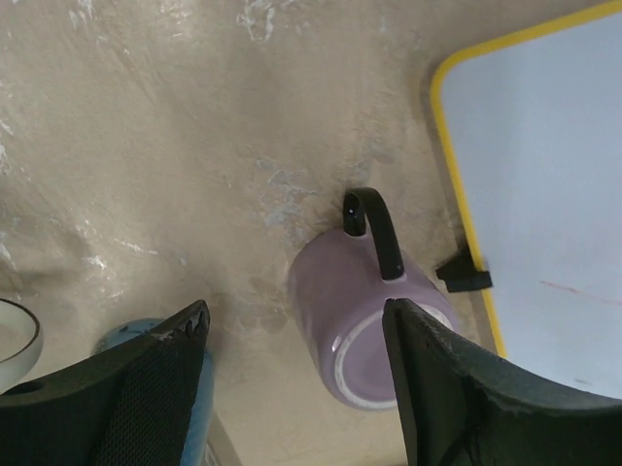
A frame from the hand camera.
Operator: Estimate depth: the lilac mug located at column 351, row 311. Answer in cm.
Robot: I'd say 21.1 cm.
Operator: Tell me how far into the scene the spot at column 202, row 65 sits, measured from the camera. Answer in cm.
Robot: Maybe 22.9 cm.
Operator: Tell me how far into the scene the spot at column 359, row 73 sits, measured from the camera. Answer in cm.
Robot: Close to 24.9 cm.
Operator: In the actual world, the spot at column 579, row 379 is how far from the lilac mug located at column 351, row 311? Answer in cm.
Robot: Close to 20.3 cm.
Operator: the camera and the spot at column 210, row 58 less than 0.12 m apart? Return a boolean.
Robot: false
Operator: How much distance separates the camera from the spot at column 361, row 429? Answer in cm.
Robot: Maybe 35.9 cm.
